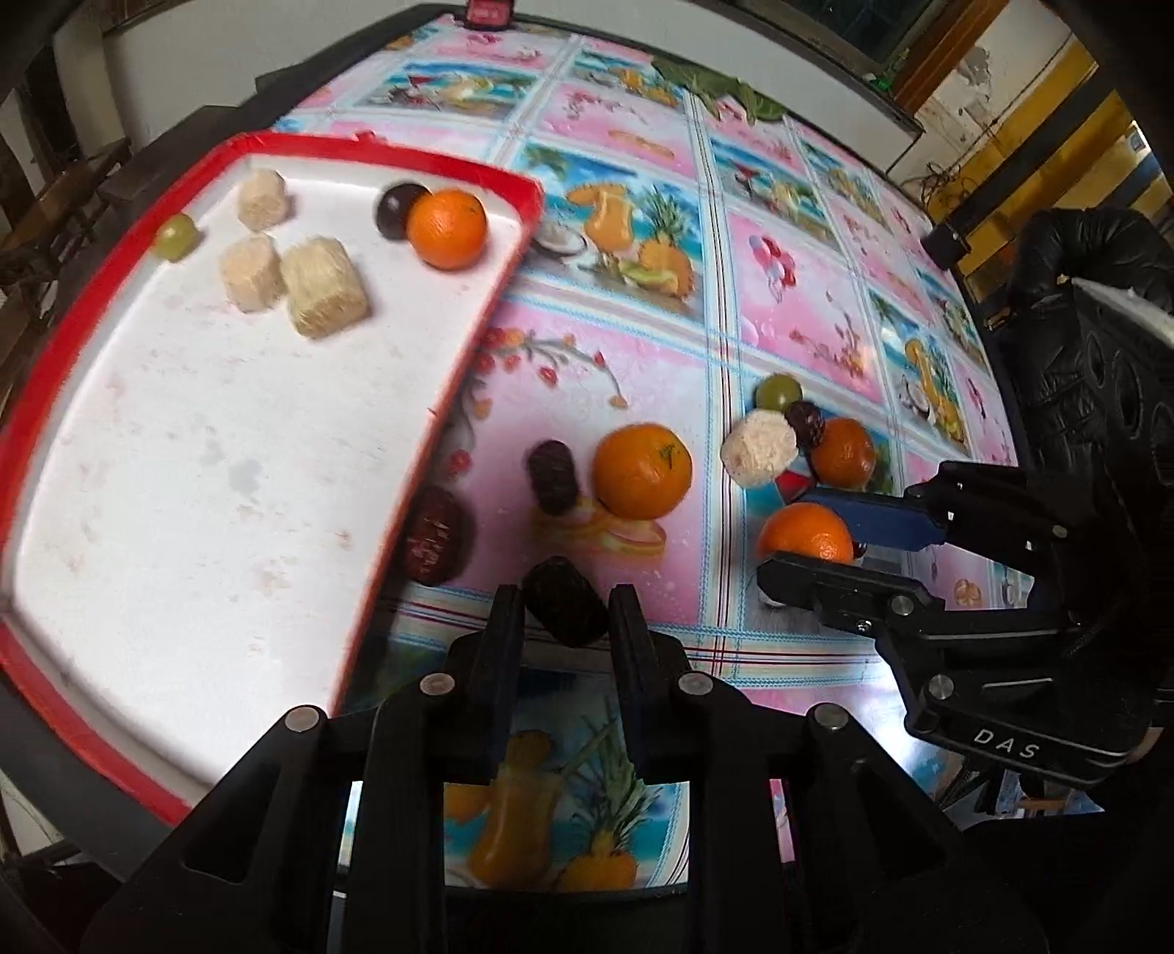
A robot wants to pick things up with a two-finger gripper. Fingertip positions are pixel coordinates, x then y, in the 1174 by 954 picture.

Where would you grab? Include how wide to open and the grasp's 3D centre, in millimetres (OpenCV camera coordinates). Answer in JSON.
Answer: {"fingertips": [[225, 227], [307, 196]], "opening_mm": 49, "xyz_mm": [-158, -142, 167]}

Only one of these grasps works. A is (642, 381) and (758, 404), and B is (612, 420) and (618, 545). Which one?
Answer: B

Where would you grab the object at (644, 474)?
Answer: [[584, 420], [678, 539]]

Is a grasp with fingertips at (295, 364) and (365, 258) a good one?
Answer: Yes

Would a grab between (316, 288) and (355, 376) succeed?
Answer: No

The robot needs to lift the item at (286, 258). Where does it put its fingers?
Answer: [[273, 320], [379, 286]]

